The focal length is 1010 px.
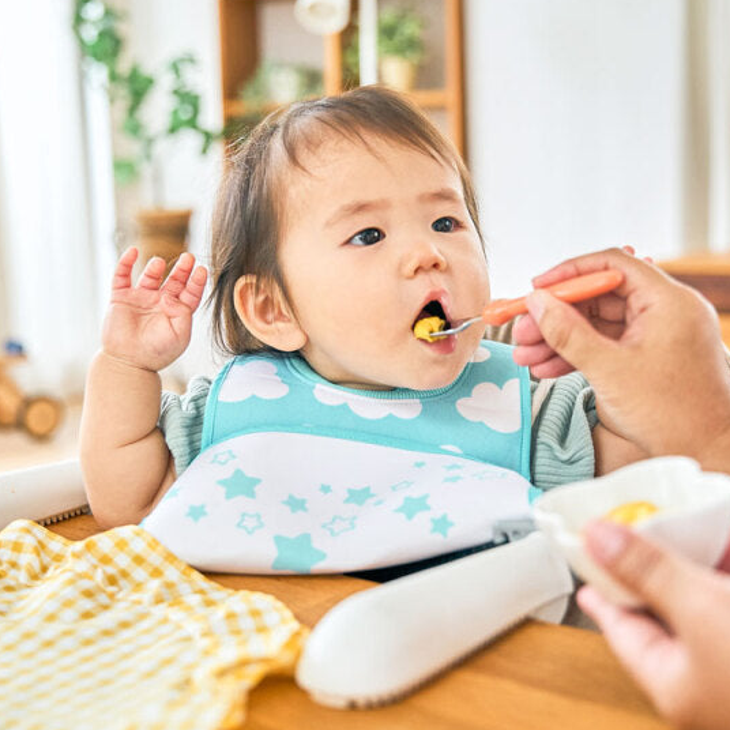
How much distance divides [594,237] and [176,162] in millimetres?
1996

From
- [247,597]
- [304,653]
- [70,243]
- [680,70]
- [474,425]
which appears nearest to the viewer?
[304,653]

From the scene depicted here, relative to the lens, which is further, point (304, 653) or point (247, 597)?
point (247, 597)

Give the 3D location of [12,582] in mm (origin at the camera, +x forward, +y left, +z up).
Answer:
(697, 242, -149)

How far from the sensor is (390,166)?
3.05 feet

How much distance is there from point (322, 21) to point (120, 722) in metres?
3.75

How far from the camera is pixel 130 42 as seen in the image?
4823mm

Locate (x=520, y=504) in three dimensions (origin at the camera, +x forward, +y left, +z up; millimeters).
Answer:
(759, -116, -104)

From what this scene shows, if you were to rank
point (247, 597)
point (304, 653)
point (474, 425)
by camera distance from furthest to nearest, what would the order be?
1. point (474, 425)
2. point (247, 597)
3. point (304, 653)

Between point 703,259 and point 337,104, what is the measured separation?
7.32 feet

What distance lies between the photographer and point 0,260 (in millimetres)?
4116

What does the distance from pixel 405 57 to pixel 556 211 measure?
86 cm

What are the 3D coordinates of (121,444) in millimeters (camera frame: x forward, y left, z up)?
(925, 222, -73)

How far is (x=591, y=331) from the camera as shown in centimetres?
69

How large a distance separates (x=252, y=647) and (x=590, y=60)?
3.72 m

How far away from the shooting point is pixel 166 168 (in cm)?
479

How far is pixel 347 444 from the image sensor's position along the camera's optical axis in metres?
0.88

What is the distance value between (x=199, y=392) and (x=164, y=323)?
9 centimetres

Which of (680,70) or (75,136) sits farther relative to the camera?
(75,136)

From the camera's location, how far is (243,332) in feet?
3.59

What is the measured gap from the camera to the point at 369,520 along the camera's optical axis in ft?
2.54

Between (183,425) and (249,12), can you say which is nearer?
(183,425)

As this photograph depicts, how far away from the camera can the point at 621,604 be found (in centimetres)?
49
